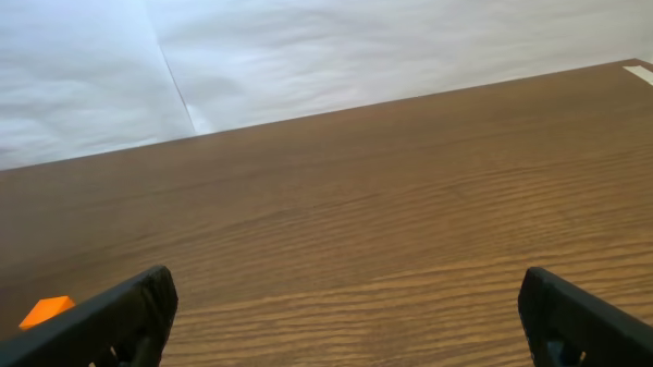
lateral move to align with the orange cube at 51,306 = Left by 26 cm.
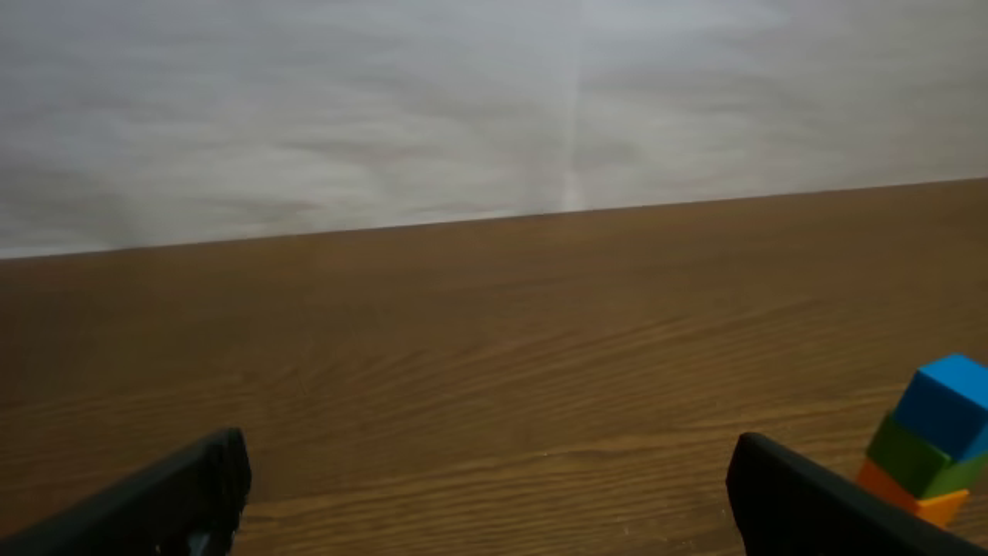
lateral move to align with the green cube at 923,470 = Right by 19 cm.
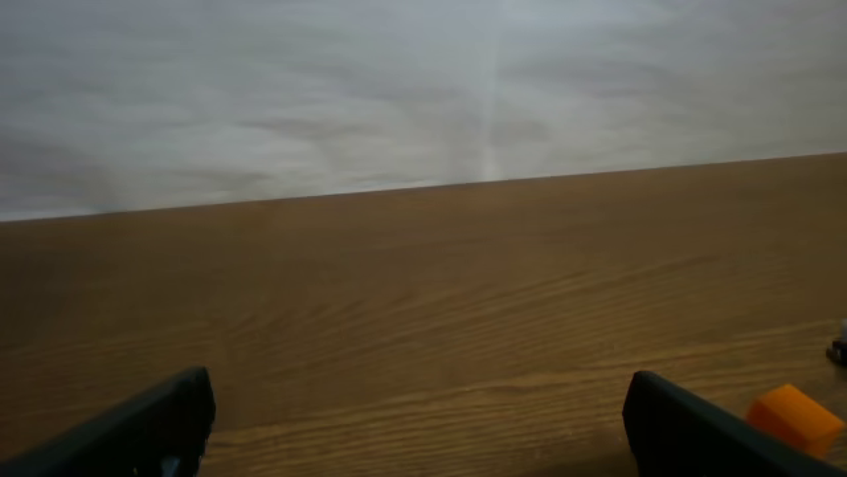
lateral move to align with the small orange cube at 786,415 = Right by 19 cm.
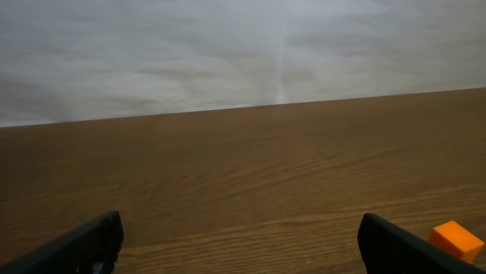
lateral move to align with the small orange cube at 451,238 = Right by 19 cm.
